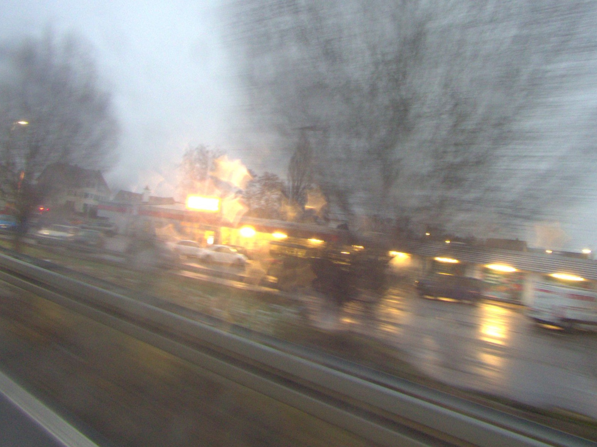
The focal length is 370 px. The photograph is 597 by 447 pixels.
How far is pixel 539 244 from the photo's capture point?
4979mm

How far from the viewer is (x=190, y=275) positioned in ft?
64.0

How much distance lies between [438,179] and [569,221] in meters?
2.03

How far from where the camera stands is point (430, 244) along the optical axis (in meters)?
4.74

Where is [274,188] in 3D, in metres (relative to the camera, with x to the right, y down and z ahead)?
(-0.33, -0.47, 5.16)

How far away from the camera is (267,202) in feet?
16.7

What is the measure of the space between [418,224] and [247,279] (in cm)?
500

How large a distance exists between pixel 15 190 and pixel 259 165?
11081 millimetres

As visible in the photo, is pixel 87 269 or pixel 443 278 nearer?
pixel 443 278

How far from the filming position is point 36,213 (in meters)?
12.9

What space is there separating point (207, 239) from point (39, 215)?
110 feet

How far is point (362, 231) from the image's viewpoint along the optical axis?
514cm

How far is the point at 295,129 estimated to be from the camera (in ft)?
13.9

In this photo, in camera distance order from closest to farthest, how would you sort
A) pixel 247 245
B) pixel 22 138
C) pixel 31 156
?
pixel 22 138 → pixel 31 156 → pixel 247 245

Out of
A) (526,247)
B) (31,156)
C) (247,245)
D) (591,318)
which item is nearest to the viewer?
(526,247)

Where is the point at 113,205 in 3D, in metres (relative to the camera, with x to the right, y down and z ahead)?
(-29.39, -2.75, 60.72)

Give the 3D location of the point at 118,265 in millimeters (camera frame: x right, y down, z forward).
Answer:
(-10254, 2308, 21642)

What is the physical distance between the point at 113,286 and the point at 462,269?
15.2m

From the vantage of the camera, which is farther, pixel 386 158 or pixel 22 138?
pixel 22 138

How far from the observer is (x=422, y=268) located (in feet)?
16.8

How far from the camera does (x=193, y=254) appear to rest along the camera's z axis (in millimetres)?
32806

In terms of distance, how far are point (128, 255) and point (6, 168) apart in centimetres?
1020

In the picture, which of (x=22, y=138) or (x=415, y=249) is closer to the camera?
(x=415, y=249)
